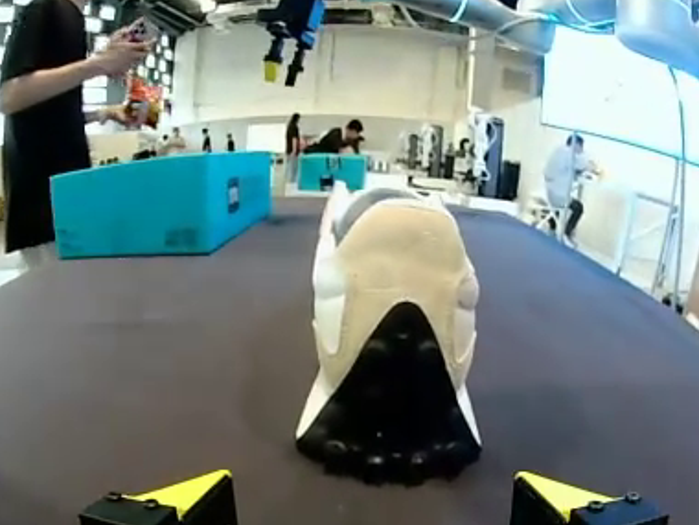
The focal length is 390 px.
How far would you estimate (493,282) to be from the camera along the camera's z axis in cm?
44.8

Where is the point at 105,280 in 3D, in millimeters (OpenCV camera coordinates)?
(-305, 10, 420)

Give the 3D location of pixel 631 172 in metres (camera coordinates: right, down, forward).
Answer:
(2.620, -0.992, 2.930)

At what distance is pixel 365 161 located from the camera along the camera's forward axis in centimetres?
166.5

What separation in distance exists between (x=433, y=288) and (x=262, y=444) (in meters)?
0.117

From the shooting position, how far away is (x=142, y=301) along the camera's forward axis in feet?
1.168

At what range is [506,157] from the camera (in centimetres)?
487.3

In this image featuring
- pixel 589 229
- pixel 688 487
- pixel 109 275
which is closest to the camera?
pixel 688 487

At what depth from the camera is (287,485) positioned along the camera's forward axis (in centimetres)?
15.4

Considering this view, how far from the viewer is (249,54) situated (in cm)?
628.1

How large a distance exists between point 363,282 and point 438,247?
32 mm

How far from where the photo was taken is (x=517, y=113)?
4835 millimetres

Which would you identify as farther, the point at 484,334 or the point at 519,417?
the point at 484,334

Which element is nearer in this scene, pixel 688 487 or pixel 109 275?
pixel 688 487

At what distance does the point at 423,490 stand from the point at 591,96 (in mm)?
2196

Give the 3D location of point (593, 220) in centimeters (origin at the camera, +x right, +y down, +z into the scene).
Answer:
(264.8, -57.4, 368.5)

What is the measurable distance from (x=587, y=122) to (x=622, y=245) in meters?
1.671

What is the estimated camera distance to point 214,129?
6472 mm

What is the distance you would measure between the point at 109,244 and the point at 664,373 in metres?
0.707

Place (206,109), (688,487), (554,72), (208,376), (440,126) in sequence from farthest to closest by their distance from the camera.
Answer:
(206,109), (440,126), (554,72), (208,376), (688,487)

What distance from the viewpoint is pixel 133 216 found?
50.3 cm

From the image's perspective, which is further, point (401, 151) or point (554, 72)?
point (401, 151)

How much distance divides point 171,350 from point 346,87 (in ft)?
22.490
